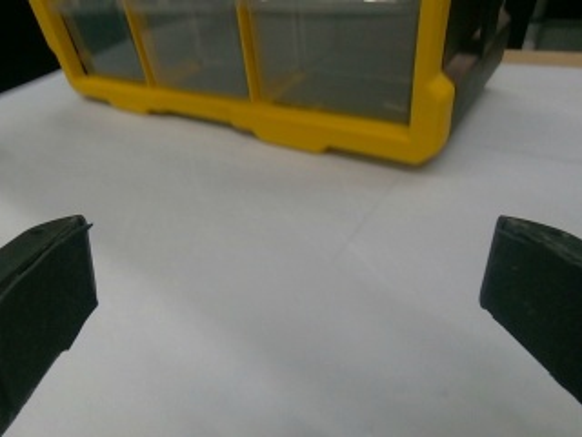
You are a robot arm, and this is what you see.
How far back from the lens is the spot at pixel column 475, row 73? 257 millimetres from the camera.
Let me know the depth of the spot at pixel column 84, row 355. The depth is 168 millimetres.
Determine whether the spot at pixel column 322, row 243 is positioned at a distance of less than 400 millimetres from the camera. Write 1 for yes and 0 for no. 1
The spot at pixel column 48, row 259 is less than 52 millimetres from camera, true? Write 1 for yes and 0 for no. 0
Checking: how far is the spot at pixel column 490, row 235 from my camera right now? Roughly 203 millimetres.
